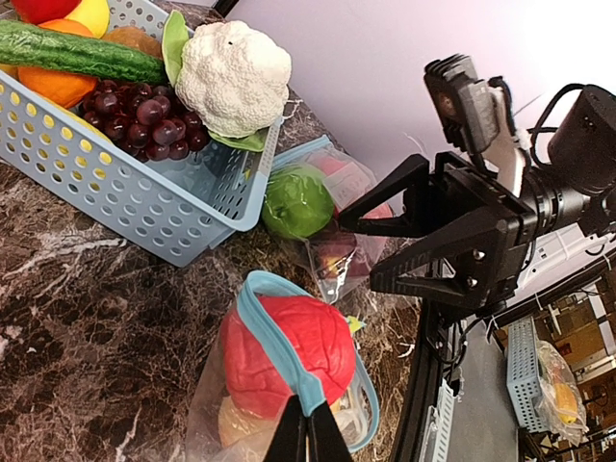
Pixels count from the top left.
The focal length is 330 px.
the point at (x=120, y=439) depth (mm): 154
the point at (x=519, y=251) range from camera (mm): 164
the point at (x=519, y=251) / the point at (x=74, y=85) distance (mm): 328
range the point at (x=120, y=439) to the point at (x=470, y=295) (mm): 231
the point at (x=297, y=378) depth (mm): 91
